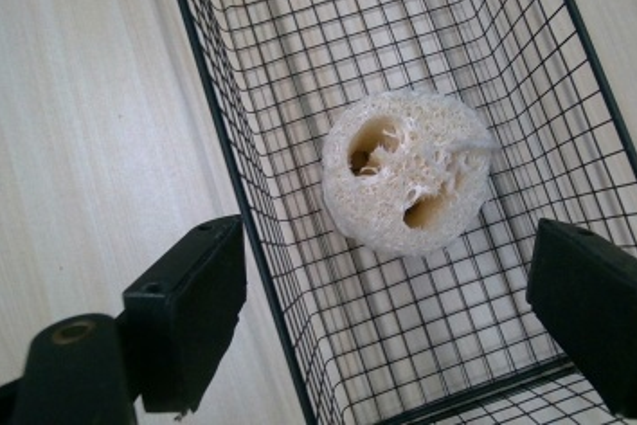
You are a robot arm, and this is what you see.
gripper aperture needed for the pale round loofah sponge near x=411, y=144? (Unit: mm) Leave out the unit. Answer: 60
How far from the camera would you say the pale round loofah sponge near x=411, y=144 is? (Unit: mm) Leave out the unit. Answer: 142
